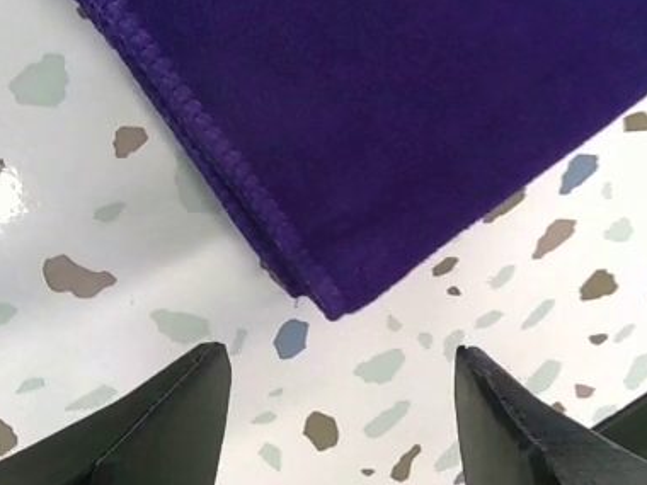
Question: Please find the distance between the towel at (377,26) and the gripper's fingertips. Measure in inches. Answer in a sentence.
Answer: Distance is 3.6 inches.

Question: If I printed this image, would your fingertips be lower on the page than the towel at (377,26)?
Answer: Yes.

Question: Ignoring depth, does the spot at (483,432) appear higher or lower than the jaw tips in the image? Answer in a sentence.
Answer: The spot at (483,432) is lower in the image.

